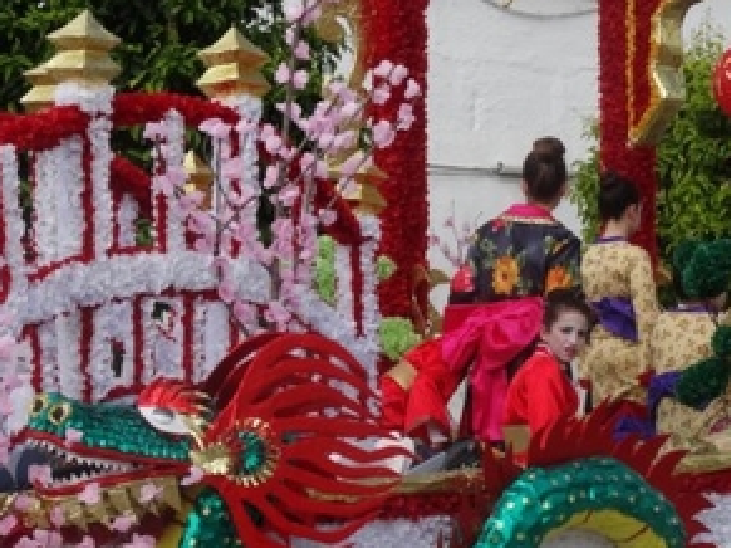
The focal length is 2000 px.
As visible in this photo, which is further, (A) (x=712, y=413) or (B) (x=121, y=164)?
(A) (x=712, y=413)

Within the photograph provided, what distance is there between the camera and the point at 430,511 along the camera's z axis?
204 inches

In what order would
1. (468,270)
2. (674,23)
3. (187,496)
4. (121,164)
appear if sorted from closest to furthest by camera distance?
(187,496) < (121,164) < (468,270) < (674,23)

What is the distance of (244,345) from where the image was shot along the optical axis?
468 cm

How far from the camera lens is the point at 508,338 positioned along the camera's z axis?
6048 millimetres

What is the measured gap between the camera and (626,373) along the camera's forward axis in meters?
7.35

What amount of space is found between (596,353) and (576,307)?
135 cm

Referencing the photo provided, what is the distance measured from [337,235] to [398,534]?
3.54 feet

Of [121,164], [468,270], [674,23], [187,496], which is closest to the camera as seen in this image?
[187,496]

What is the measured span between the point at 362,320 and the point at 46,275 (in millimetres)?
1281

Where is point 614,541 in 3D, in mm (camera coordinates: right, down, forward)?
(690, 741, 5635)

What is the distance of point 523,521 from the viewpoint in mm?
5268

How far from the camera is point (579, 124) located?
1918 centimetres

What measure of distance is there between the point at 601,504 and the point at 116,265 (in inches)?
58.5

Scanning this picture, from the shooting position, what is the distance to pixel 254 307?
5.31 meters

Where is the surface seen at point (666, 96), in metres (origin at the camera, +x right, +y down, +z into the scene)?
(1.25, -0.74, 8.33)

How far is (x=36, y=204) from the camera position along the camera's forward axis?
5065 millimetres

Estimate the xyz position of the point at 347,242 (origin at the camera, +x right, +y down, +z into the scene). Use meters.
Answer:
(-0.05, -0.09, 5.85)

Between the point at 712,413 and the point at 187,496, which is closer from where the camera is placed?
the point at 187,496

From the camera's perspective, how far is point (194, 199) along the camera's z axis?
17.0ft

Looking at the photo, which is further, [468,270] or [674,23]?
[674,23]

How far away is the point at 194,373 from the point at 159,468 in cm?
92

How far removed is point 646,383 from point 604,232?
575mm
